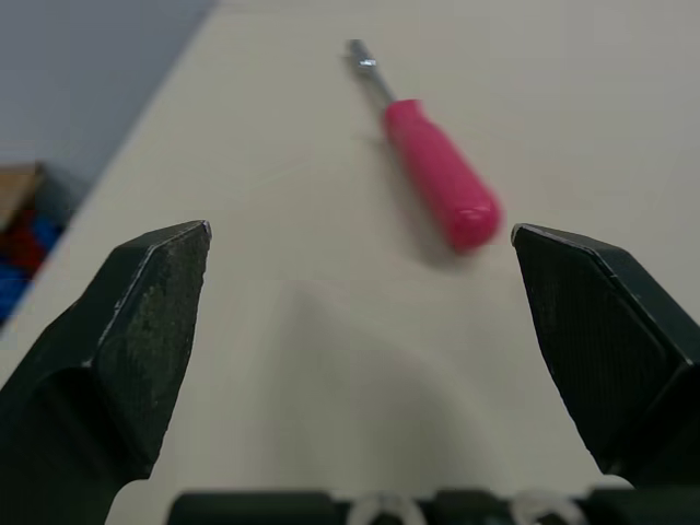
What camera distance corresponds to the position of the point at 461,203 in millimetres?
163

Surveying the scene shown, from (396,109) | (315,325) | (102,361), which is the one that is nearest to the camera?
(102,361)

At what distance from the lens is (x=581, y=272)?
0.072 metres

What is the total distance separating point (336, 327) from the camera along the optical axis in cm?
14.9

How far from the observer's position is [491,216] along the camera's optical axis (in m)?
0.155

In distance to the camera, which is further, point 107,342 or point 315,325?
point 315,325

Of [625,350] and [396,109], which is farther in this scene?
[396,109]

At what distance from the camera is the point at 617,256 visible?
0.228ft

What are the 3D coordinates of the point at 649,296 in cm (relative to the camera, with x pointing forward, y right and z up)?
(6.2, 4.4, -0.5)

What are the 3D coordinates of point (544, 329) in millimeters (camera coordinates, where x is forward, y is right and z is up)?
(84, 38, -13)

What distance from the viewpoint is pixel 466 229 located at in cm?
15.5

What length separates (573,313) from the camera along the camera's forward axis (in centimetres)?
7.4

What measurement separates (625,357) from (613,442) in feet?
0.047

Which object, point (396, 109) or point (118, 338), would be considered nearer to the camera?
point (118, 338)

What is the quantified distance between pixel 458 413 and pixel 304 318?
0.205 ft

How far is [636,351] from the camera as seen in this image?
2.38 inches

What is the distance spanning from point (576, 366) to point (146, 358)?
0.071 meters

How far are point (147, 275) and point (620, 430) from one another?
76 millimetres

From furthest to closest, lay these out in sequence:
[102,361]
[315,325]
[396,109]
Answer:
1. [396,109]
2. [315,325]
3. [102,361]

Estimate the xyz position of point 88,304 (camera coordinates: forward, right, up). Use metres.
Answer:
(0.060, -0.038, -0.006)

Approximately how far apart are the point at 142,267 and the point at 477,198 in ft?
0.421

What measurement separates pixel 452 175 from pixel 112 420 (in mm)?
151

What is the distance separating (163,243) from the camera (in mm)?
73
